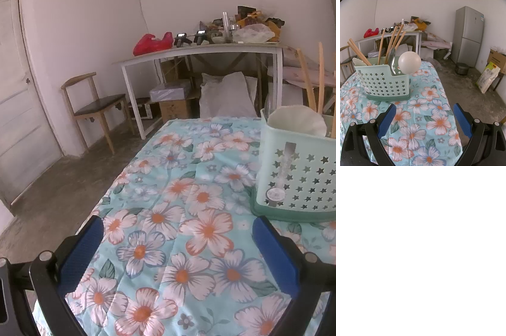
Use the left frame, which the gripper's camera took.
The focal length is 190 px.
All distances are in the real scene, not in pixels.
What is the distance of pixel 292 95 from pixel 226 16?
3.156 ft

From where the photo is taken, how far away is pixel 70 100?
56.39 inches

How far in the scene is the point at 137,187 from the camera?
33.9 cm

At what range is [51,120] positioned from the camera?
145.2cm

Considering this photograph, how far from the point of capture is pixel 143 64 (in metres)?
2.051

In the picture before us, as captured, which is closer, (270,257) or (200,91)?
(270,257)

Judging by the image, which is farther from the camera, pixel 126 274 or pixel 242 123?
pixel 242 123

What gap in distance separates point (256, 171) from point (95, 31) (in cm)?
206.7

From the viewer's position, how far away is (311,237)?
182mm

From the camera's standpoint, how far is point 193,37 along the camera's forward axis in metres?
1.301

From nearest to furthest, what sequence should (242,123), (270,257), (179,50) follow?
(270,257), (242,123), (179,50)

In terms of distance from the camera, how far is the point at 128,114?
170.7 centimetres

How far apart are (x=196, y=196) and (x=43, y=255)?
23.6 cm

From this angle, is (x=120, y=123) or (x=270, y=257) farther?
(x=120, y=123)

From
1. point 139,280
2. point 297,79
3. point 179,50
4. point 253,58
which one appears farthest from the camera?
point 253,58

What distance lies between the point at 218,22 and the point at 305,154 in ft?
6.935

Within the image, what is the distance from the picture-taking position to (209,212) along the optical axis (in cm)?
24.7

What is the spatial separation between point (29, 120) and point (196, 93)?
5.014 feet

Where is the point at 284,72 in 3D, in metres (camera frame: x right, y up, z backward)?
(1.143, 0.952, -1.376)

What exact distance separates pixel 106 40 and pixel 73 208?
5.712 ft

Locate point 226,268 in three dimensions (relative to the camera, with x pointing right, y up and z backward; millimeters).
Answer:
(66, -116, -182)

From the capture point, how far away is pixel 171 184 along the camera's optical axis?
12.80 inches

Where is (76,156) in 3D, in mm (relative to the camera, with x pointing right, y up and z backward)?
(-895, 108, -1636)
